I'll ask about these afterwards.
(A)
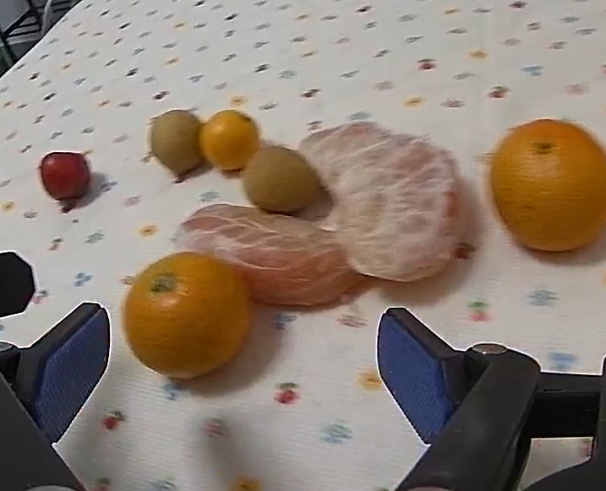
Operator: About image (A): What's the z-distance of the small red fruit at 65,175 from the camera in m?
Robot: 0.273
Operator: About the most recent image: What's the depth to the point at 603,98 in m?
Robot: 0.242
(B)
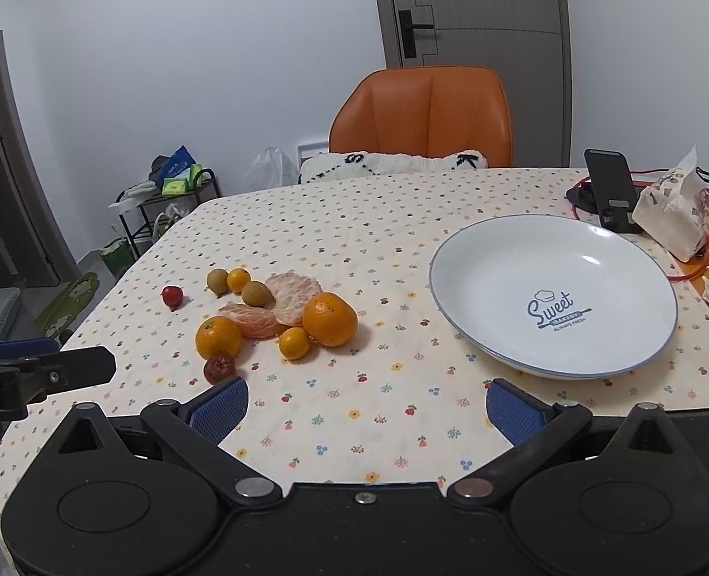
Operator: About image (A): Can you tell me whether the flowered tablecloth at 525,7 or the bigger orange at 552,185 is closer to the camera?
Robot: bigger orange
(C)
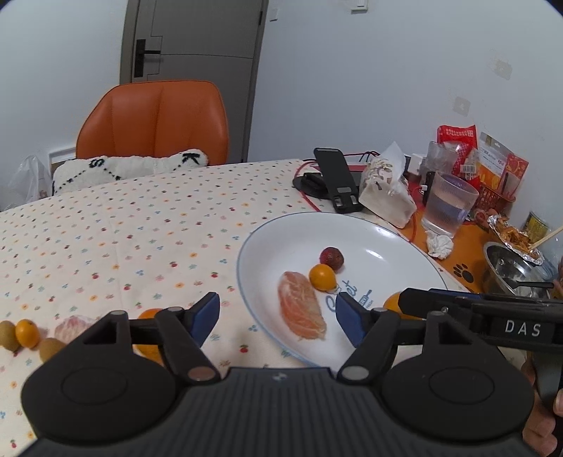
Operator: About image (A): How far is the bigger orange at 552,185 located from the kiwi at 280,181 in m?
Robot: 0.097
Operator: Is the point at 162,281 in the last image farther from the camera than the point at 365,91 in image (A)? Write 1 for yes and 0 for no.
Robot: 0
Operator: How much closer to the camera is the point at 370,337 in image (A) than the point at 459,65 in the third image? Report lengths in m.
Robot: 0.343
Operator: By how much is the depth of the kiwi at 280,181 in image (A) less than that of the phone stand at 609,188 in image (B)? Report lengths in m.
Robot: 0.138
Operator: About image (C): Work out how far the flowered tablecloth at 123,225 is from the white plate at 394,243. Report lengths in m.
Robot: 0.333
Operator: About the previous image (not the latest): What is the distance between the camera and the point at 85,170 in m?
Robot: 1.955
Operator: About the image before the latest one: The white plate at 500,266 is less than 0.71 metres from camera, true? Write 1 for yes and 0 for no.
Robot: 1
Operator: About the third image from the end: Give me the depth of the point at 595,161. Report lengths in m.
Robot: 0.178
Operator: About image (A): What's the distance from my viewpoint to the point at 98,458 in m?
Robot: 0.184
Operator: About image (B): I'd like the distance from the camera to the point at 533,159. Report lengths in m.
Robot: 1.643
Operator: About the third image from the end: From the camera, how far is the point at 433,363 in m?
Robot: 0.107
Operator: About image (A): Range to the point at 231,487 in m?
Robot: 0.170
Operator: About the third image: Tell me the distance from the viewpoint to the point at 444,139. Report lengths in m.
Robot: 0.516
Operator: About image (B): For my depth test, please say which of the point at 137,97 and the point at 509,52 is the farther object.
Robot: point at 137,97
